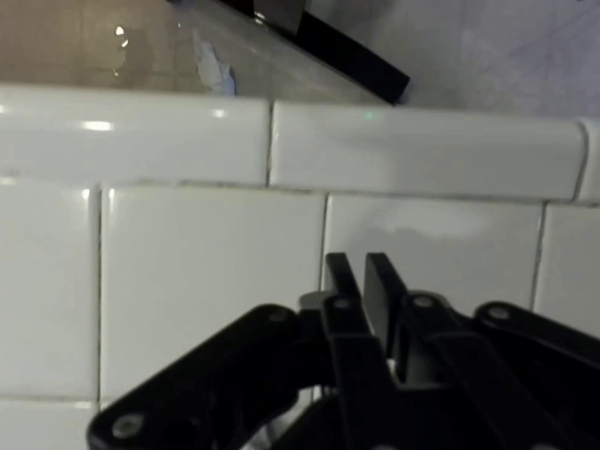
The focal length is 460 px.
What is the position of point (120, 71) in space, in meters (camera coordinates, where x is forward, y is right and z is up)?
(1.027, -0.408, 0.349)

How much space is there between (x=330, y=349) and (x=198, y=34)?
1034 millimetres

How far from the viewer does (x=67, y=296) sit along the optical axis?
0.23 meters

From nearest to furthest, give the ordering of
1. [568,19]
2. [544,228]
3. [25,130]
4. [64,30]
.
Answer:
[25,130] → [544,228] → [568,19] → [64,30]

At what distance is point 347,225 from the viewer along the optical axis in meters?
0.23

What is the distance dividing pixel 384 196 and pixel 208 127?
93mm

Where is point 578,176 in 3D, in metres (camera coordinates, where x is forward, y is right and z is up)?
(0.233, 0.137, 0.024)

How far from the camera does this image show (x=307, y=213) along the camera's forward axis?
8.99 inches

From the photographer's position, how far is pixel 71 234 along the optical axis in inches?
8.76

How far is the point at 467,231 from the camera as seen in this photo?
9.23 inches

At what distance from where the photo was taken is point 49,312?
0.744ft

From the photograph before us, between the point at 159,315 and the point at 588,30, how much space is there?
38.68 inches

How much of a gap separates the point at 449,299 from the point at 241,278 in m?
0.11

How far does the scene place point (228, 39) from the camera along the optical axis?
39.38 inches

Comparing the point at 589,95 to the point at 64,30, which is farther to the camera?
the point at 64,30

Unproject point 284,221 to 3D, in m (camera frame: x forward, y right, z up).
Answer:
(0.228, -0.008, 0.002)

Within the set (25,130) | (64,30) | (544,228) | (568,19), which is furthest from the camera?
(64,30)

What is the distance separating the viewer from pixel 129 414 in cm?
8.5

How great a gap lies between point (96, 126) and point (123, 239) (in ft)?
0.18

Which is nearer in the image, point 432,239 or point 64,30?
point 432,239

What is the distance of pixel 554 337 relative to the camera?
11.3 cm

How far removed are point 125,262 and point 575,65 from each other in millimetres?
957

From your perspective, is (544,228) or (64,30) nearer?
(544,228)
